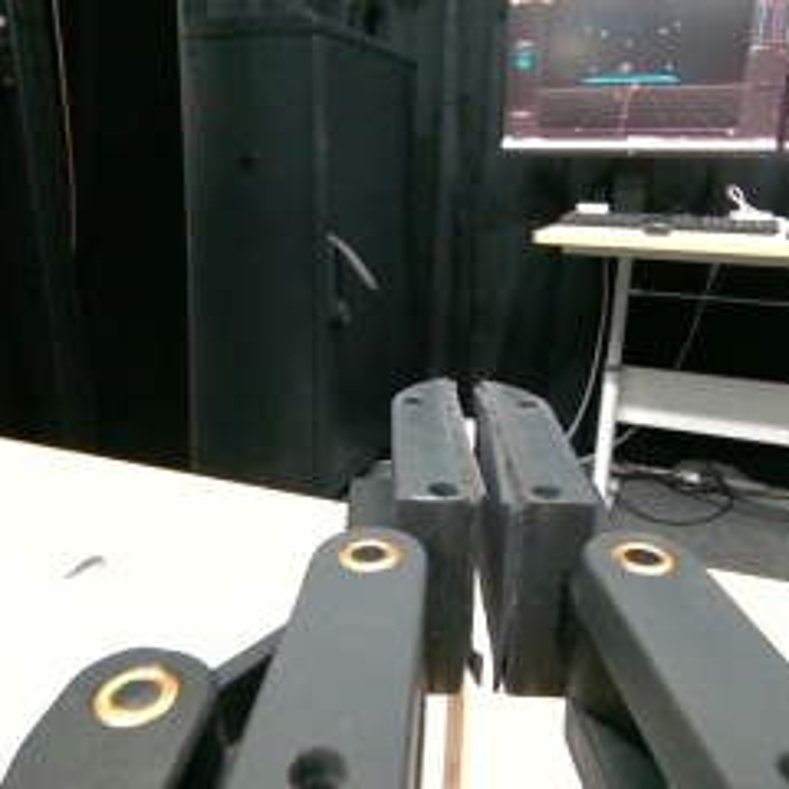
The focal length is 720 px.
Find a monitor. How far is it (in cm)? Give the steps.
Location: (639, 73)
Endpoints: (507, 77), (787, 77)
Apparent span = 787 − 507 = 280 px
True span ≈ 58.6 cm
Depth = focal length × true span ÷ apparent span = 720 × 58.6 ÷ 280 = 150.7 cm
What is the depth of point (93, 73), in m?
1.348
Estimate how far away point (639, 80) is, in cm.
156.0
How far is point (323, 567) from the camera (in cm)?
6.9
